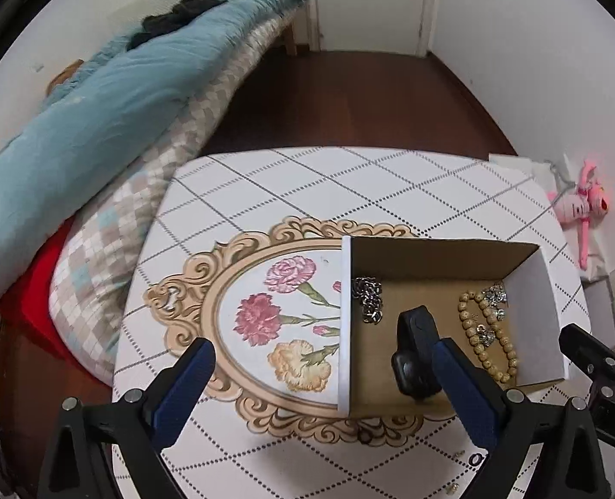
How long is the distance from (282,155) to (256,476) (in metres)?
0.363

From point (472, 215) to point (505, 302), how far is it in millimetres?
111

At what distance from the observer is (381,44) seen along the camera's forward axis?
5.112 feet

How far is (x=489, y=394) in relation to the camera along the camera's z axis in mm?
59

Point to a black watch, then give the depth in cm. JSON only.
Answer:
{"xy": [413, 353], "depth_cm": 16.3}

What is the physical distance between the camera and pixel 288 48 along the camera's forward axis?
157.4cm

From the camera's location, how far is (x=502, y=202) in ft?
0.899

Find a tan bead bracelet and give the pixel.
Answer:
(488, 336)

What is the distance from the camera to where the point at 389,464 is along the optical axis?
0.509 feet

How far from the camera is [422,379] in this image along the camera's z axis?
152mm

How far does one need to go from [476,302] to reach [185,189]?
372mm

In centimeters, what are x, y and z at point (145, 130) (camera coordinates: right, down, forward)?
(-26.0, -19.2, 33.3)

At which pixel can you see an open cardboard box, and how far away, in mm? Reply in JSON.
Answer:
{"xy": [345, 328], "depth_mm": 151}

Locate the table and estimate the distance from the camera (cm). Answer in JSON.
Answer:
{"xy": [277, 186], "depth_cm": 30.9}

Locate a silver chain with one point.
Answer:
[368, 300]

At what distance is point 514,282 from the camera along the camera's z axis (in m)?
0.200

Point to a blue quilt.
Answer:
(83, 121)

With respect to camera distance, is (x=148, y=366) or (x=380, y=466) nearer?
(x=380, y=466)

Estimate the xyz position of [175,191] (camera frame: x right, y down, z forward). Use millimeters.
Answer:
(-182, -82, 327)

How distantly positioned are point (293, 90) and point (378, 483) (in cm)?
159.1

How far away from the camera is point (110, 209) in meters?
0.297

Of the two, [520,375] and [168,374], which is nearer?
[168,374]

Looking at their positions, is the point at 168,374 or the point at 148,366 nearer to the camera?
the point at 168,374
